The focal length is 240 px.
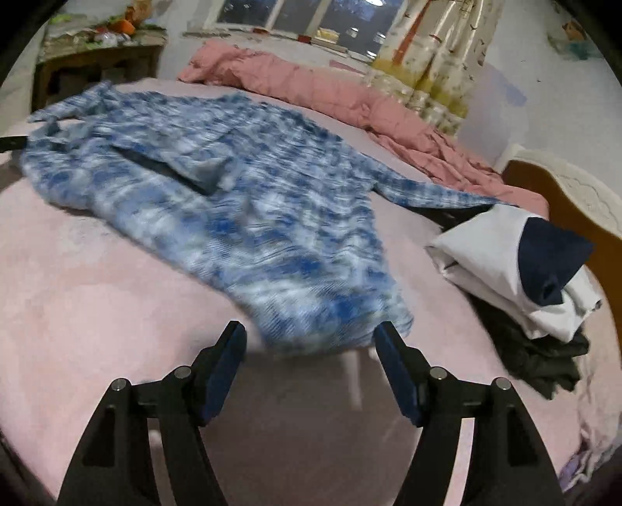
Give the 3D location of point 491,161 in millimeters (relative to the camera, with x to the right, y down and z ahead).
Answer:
(1190, -666, 1130)

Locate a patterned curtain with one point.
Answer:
(439, 58)

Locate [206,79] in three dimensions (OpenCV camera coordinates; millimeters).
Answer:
(-478, -840, 777)

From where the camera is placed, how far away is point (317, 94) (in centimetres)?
84.6

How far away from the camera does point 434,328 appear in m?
0.189

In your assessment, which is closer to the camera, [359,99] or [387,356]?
[387,356]

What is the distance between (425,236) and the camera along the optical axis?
0.346 metres

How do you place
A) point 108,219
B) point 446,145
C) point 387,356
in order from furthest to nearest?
1. point 446,145
2. point 108,219
3. point 387,356

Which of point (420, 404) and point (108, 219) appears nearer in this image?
point (420, 404)

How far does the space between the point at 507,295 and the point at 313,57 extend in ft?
4.662

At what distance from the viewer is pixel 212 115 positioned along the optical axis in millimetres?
410

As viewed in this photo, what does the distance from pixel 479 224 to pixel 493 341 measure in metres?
0.154

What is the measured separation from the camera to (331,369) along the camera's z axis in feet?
0.418

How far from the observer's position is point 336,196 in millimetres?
316

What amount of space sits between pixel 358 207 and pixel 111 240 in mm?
263

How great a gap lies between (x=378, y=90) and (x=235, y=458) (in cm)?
138.1

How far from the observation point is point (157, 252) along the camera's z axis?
134mm

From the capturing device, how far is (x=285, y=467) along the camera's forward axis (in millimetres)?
79
